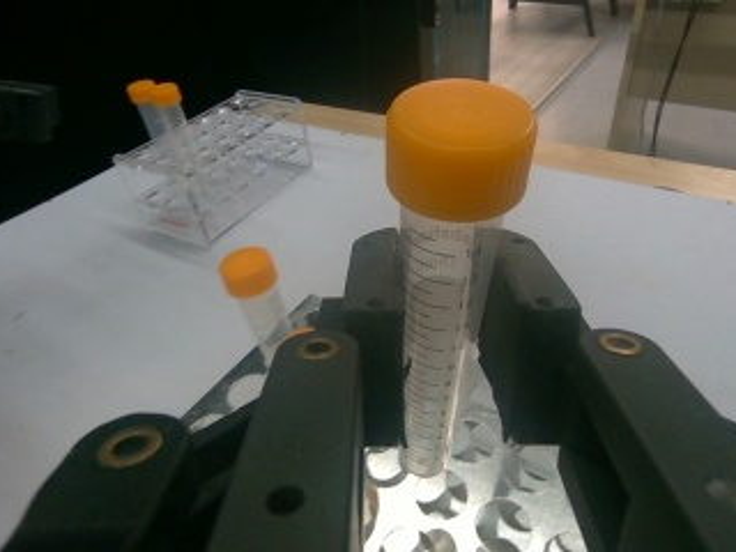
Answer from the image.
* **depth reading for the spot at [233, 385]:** 0.223 m
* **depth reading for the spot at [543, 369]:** 0.075 m
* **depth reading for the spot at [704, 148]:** 1.786 m
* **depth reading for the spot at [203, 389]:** 0.319 m
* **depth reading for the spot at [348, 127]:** 0.652 m
